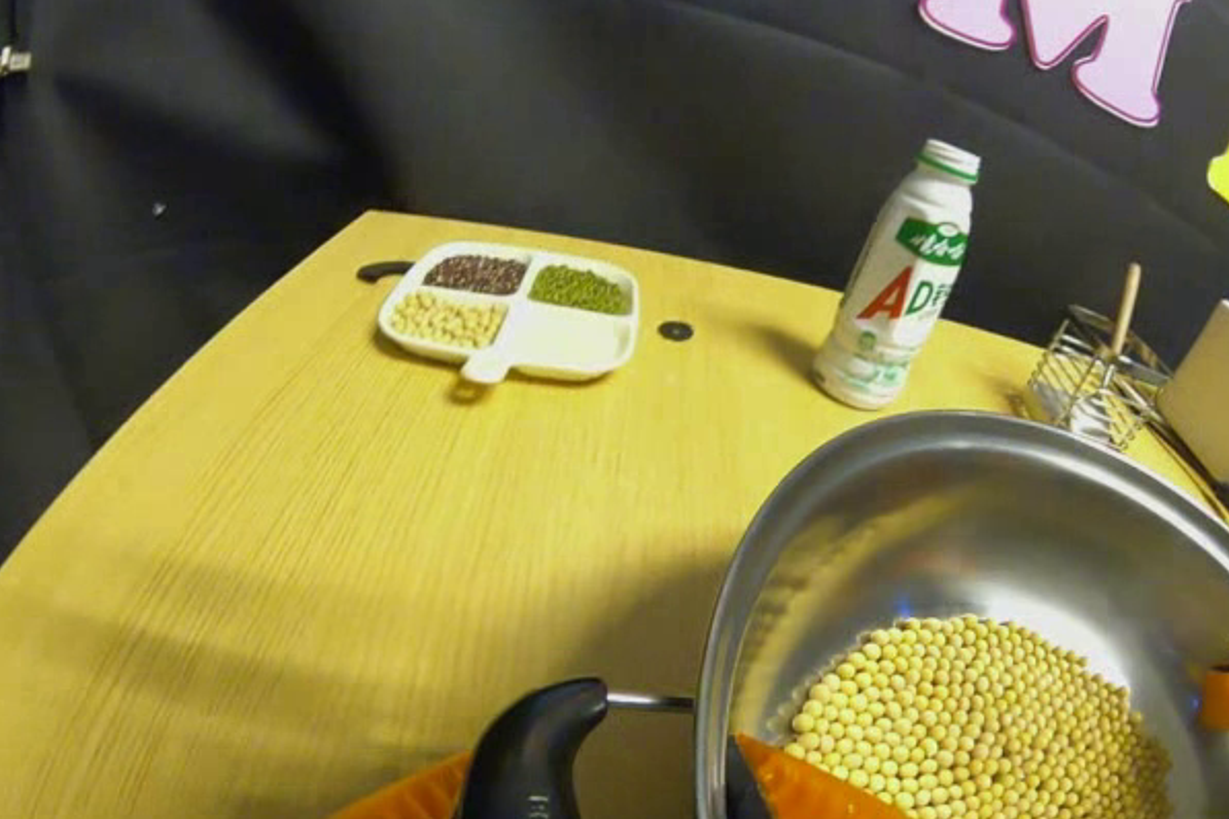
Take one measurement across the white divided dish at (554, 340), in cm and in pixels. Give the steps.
Physical size ≈ 16.5 cm
Edge pixels: (380, 306), (637, 322)
Size in pixels = √((637 − 380)² + (322 − 306)²) = 257 px
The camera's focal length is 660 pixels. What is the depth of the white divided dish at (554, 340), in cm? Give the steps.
Depth = focal length × physical size / size in pixels = 660 × 16.5 / 257 = 42.4 cm
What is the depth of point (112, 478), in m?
0.247
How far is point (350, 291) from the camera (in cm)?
42.4
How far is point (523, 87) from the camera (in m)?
0.519
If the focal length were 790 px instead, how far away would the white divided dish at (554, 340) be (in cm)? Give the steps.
Depth = focal length × physical size / size in pixels = 790 × 16.5 / 257 = 50.7 cm
